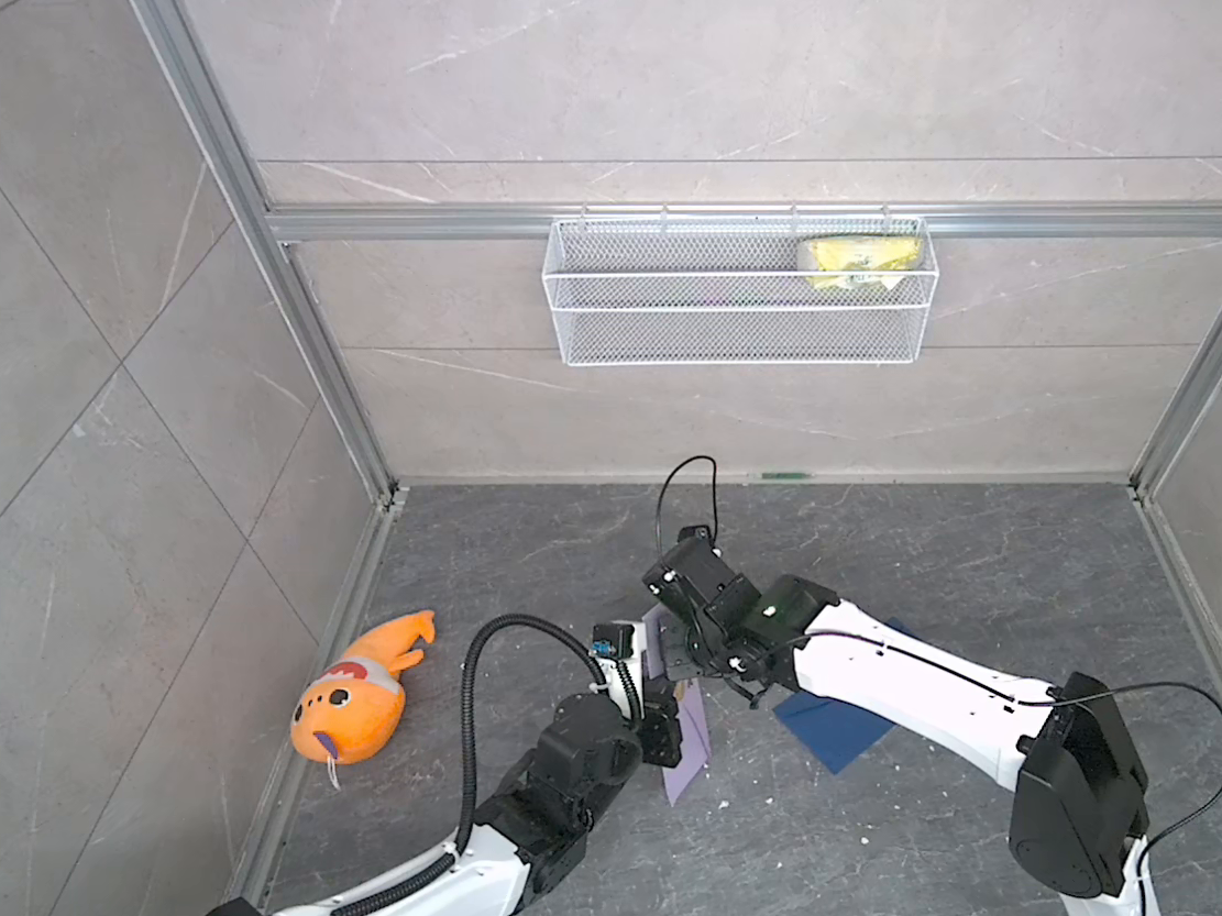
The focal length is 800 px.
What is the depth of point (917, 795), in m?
0.917
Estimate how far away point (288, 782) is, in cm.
98.3
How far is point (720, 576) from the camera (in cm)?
67.2
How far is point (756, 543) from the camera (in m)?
1.157
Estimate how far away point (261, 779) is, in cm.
98.1
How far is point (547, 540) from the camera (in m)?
1.165
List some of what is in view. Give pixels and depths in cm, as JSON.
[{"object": "orange fish plush toy", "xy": [348, 713], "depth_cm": 88.3}]
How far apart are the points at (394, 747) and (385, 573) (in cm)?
27.4
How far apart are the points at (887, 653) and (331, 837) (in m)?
0.683
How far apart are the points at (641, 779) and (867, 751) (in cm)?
26.7
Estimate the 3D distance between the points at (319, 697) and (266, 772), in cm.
18.5
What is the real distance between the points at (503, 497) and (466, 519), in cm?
6.3
